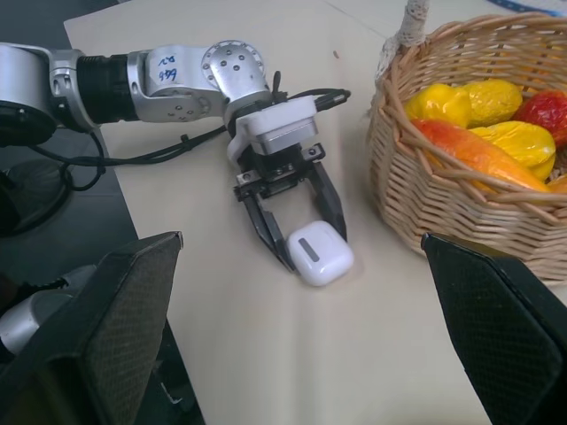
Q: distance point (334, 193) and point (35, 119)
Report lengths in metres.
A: 0.242
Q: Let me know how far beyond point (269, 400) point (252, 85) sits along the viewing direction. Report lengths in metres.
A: 0.058
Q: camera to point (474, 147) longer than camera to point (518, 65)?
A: no
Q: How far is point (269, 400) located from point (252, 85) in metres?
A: 0.238
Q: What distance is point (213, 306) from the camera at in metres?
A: 0.276
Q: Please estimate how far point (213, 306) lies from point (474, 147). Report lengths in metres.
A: 0.217
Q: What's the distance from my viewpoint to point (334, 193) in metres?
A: 0.297
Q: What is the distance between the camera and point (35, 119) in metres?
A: 0.265
